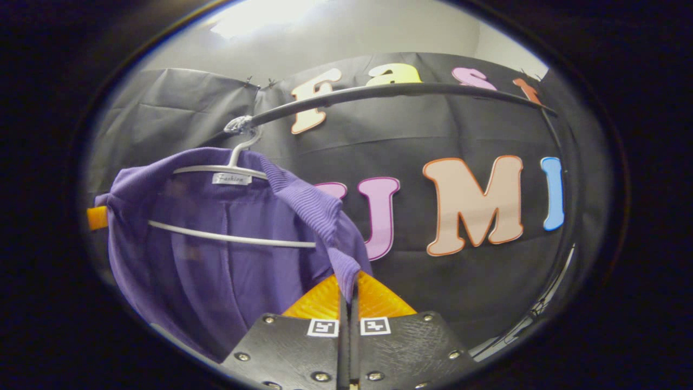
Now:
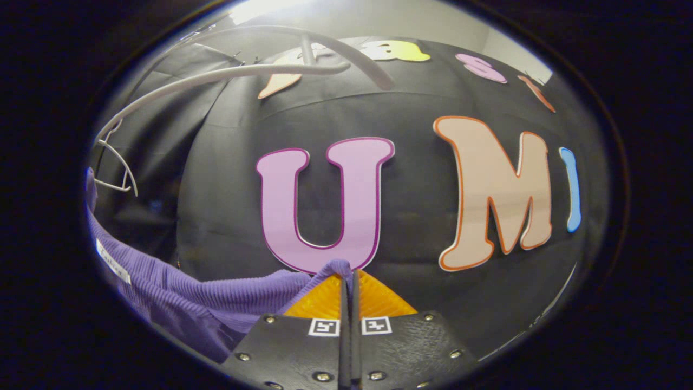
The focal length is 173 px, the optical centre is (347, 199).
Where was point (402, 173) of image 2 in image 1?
[406, 198]
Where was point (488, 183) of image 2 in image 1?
[459, 204]
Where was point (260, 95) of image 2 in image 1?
[293, 130]
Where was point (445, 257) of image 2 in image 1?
[430, 247]
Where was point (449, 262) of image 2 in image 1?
[434, 250]
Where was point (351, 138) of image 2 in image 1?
[371, 177]
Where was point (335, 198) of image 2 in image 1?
[366, 215]
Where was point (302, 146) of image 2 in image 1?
[340, 181]
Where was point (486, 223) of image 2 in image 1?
[457, 228]
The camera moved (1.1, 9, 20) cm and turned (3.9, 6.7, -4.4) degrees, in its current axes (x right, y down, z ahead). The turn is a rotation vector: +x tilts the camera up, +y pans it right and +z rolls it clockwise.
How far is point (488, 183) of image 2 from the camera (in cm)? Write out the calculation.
In image 1: (459, 204)
Lens distortion: too large to triangulate
Estimated depth ≈ 21.1 cm
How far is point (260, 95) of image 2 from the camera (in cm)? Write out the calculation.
In image 1: (293, 130)
Lens distortion: too large to triangulate
Estimated depth ≈ 40.4 cm
